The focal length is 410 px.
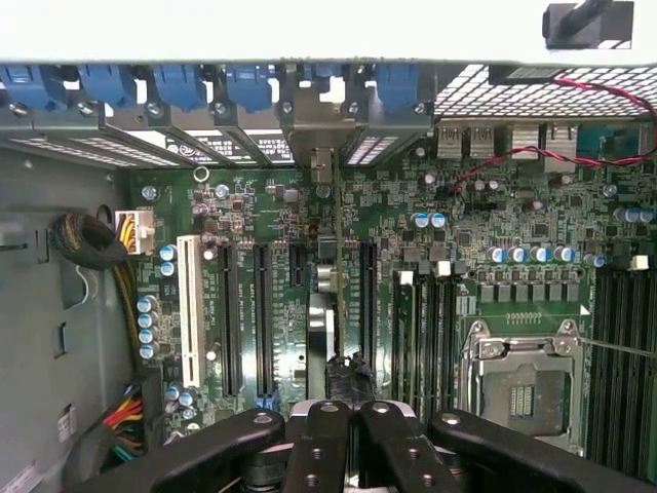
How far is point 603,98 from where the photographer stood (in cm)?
16.4

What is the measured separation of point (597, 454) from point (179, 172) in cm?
30.9

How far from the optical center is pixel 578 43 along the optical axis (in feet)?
0.280

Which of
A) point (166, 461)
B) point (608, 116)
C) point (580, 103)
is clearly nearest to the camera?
point (166, 461)

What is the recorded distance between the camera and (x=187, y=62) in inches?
3.32

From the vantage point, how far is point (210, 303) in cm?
23.8

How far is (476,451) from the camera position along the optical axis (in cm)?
9.2

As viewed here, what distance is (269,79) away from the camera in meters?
0.115

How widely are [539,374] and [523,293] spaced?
5.3 centimetres

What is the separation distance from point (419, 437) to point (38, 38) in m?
0.118

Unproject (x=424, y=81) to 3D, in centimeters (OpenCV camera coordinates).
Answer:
(2.9, -5.1, 12.1)

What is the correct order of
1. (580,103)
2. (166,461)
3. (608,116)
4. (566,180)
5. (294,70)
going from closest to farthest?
(166,461) → (294,70) → (580,103) → (608,116) → (566,180)

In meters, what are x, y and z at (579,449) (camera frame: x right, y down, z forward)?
(0.158, 0.124, 0.251)

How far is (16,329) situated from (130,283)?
7.9 centimetres

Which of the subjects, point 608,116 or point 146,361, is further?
point 146,361

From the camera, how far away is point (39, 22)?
0.264 ft

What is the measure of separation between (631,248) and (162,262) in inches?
10.91

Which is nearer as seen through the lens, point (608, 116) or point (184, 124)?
point (184, 124)

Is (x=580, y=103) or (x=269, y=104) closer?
(x=269, y=104)

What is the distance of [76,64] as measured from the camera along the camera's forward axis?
0.084 metres

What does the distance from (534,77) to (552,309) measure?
183 mm

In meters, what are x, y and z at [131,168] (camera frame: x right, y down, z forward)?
(-0.110, -0.046, 0.226)

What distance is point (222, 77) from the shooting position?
118mm
